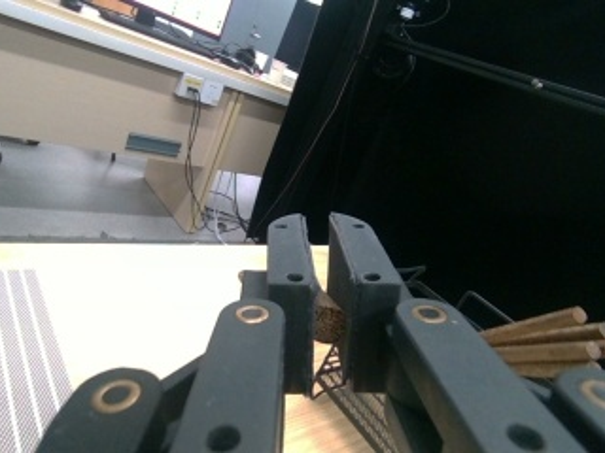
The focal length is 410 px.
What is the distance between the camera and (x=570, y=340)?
202 mm

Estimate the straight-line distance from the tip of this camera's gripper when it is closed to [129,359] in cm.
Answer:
27.5

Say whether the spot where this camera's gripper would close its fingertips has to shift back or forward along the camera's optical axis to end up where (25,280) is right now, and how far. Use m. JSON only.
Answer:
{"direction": "forward", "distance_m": 0.238}

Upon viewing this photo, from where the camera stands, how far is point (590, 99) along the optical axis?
3.490 ft

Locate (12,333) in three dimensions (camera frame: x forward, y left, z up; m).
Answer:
(0.299, 0.223, -0.082)

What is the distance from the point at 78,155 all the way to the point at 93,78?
95.9 cm

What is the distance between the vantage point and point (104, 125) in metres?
1.39

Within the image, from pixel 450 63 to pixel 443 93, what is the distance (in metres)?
0.12

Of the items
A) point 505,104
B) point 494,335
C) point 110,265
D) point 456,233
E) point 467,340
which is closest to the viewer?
point 467,340

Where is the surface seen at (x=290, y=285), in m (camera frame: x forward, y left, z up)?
(0.076, 0.002, -0.011)

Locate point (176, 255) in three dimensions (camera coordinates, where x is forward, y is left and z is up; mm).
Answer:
(495, 155, -36)

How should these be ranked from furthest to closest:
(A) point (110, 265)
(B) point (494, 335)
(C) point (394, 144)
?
(C) point (394, 144) → (A) point (110, 265) → (B) point (494, 335)

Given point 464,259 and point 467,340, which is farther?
point 464,259

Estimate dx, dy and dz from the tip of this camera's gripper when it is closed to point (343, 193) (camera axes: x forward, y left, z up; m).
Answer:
(1.618, -0.164, 0.146)

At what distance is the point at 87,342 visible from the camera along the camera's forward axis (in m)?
0.32

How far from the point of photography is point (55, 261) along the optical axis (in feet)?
1.28

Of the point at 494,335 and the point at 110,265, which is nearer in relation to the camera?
the point at 494,335

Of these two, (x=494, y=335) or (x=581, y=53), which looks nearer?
(x=494, y=335)

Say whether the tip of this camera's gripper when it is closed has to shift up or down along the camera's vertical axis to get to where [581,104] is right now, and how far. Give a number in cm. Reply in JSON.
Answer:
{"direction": "up", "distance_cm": 31.5}

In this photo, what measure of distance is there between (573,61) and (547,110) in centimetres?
13.2

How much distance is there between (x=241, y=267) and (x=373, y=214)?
1.15 meters

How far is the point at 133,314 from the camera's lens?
14.72 inches

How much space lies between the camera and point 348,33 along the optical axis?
1.45 meters

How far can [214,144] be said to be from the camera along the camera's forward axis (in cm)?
167.9

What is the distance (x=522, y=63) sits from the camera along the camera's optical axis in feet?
3.99

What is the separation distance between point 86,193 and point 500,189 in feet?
5.41
